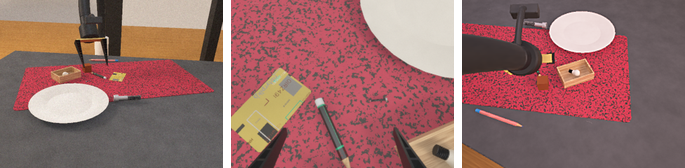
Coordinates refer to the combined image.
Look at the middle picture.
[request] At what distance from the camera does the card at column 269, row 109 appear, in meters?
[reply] 0.208 meters.
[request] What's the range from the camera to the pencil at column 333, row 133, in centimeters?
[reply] 19.1 centimeters.
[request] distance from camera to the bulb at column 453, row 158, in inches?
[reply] 6.7 inches.
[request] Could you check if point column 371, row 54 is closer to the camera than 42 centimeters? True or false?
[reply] True.
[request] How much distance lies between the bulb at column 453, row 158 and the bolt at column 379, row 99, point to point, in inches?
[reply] 3.6 inches.
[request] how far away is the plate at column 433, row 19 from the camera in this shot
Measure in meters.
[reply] 0.244 meters.
